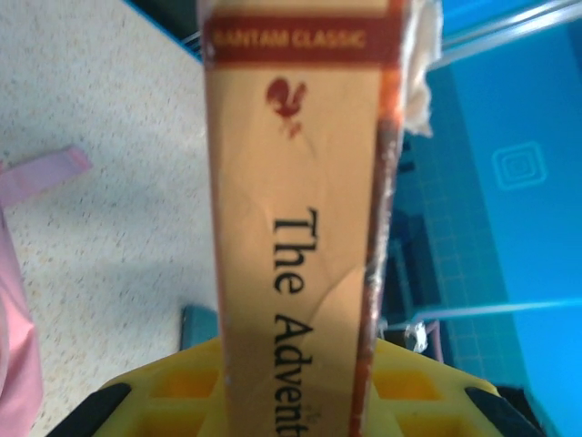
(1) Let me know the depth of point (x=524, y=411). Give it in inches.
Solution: 10in.
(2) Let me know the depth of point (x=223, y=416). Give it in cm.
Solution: 5cm.
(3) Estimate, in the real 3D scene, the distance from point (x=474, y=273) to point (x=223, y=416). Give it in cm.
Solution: 69cm.
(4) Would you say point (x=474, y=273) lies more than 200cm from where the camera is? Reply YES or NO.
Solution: NO.
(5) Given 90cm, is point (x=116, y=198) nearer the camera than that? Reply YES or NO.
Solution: YES.
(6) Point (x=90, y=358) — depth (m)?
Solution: 0.32m.
